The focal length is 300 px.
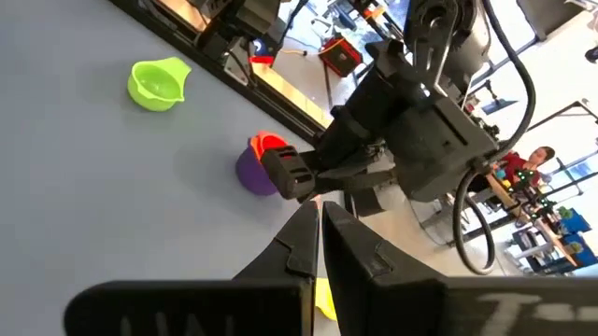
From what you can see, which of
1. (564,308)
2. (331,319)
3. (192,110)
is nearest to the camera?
(564,308)

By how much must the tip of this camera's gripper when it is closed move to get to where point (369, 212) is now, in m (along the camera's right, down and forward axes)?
(0.065, 0.028, 0.205)

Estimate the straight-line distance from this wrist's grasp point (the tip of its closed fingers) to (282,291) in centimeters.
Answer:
7.5

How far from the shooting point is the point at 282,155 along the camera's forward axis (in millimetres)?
309

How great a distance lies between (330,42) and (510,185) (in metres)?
2.61

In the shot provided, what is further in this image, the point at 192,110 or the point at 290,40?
the point at 290,40

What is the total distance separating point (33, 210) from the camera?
9.91 inches

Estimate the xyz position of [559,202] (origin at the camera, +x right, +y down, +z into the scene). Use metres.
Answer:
(3.045, 0.406, 3.492)

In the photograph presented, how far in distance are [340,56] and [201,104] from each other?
3.73 metres

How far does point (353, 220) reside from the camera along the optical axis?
3.49 inches

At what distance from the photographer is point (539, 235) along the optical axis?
400.5cm

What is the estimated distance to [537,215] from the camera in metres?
3.25

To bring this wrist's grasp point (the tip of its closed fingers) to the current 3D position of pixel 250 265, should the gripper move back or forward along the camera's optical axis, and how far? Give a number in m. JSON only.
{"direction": "back", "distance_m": 0.044}

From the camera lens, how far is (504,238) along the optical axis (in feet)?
14.22

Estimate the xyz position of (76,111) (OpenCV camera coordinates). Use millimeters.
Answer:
(-237, -60, 326)

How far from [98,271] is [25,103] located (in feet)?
0.60

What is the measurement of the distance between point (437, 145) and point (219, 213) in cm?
26.7

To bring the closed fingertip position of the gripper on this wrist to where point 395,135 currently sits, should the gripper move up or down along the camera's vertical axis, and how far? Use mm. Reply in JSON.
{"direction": "up", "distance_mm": 45}

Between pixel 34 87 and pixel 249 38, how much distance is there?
0.33m

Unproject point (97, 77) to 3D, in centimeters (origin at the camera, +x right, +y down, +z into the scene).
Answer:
(-24.3, -10.9, 37.0)

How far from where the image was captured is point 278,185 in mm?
295

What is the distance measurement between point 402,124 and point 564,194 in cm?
438.2

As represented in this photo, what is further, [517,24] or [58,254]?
[517,24]

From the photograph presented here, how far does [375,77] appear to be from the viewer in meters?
0.27

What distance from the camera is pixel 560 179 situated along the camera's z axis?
11.268 ft

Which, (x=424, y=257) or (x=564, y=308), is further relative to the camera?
(x=424, y=257)

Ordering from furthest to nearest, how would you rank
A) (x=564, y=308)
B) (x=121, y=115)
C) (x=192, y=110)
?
1. (x=192, y=110)
2. (x=121, y=115)
3. (x=564, y=308)
